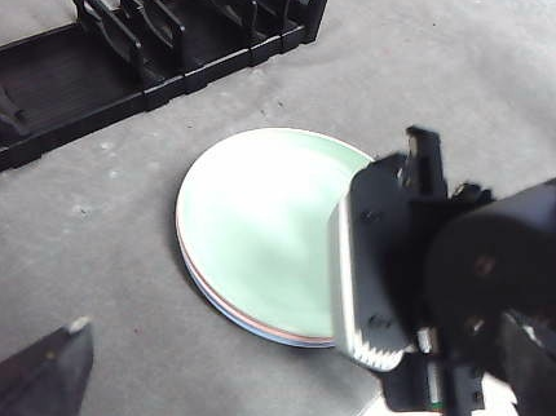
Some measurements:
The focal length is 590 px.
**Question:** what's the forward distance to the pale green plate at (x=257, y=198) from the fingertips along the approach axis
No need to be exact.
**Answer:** around 14 in

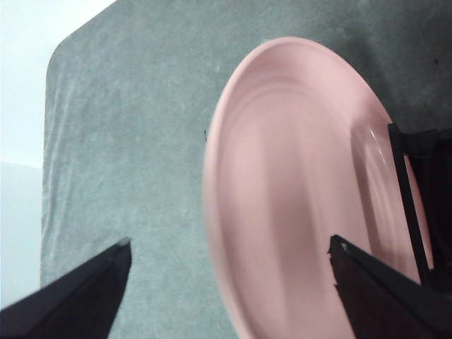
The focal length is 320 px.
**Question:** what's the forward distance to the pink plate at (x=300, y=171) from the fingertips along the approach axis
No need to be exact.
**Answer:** around 3 in

